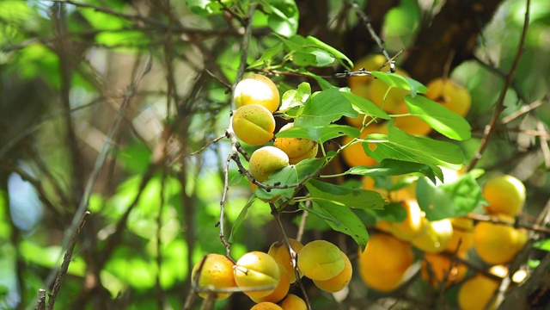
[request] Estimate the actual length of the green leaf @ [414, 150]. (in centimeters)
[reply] 6.5 cm
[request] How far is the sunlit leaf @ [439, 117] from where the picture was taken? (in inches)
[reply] 26.9 in
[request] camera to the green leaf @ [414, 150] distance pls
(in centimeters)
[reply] 64.6 cm
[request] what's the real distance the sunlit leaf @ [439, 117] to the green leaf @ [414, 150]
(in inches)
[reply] 1.9 in
